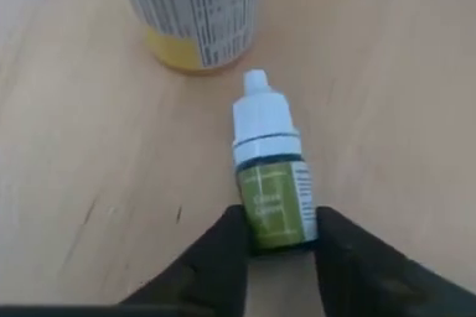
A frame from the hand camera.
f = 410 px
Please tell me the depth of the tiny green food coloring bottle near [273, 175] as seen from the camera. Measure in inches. ~3.8in.
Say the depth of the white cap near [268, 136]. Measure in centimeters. ~10.0cm.
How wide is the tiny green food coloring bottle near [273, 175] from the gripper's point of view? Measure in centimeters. ~1.7cm.
